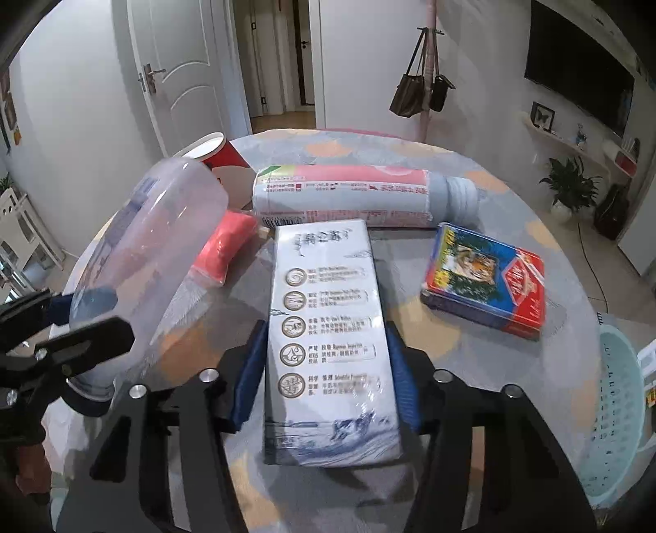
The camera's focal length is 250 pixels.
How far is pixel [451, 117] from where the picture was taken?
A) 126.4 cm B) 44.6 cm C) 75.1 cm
A)
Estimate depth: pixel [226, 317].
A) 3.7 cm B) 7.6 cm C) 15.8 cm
C)
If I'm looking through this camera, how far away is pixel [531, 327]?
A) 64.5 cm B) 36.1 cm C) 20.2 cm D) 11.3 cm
D)
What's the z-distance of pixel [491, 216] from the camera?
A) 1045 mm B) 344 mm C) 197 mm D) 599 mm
C)
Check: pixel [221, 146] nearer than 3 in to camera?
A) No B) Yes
A)
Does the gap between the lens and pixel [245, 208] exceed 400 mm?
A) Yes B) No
B)
